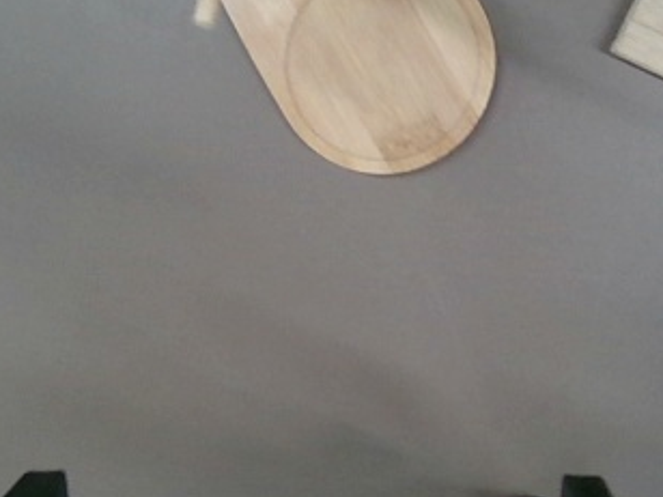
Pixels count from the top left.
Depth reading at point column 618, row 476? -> approximately 54.2 cm
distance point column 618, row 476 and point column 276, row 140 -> approximately 31.1 cm
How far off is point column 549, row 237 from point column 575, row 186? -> approximately 3.6 cm
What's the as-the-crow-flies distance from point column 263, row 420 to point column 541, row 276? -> approximately 20.9 cm
